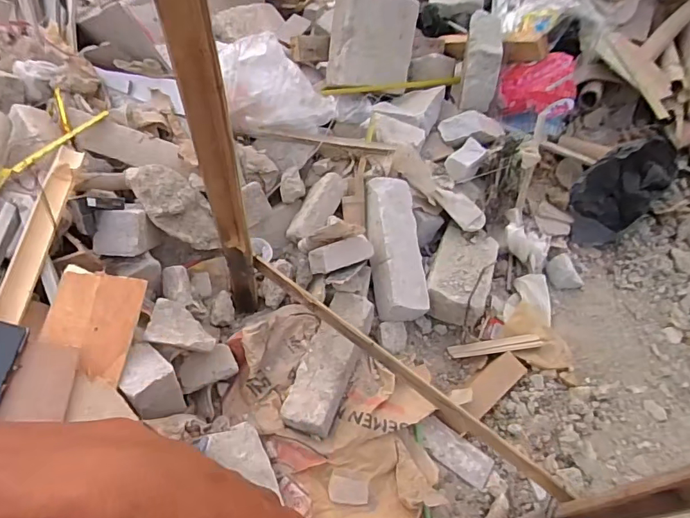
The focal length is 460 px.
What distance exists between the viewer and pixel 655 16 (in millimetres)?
1825

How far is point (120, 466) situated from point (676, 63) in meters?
1.915

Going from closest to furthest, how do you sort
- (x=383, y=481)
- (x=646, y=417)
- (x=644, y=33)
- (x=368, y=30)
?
1. (x=383, y=481)
2. (x=646, y=417)
3. (x=368, y=30)
4. (x=644, y=33)

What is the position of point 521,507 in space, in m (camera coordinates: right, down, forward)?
(0.301, 0.432, 0.787)

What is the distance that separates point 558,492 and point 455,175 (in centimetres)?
67.7

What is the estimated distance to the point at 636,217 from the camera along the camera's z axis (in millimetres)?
1252

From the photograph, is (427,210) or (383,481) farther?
(427,210)

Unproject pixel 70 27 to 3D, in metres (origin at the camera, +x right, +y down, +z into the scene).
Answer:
(-0.674, -0.559, 1.138)

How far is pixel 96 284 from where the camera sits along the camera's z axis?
679 millimetres

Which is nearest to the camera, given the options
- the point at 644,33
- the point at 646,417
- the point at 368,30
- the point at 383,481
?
the point at 383,481

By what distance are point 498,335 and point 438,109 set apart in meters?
0.600

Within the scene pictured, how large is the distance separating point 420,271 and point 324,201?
24.2 cm

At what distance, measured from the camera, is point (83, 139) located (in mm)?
903

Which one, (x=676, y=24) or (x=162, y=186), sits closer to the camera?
(x=162, y=186)

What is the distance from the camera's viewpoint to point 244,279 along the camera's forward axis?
89.4cm

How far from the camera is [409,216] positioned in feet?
3.136

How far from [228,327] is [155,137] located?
16.78 inches

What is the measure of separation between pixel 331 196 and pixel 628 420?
2.364 feet

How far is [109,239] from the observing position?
2.499 ft

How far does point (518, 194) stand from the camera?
116.9 cm

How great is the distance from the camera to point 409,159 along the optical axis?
1.019 m

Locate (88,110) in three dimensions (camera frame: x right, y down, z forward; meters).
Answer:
(-0.574, -0.325, 1.024)

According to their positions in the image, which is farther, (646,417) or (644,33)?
(644,33)
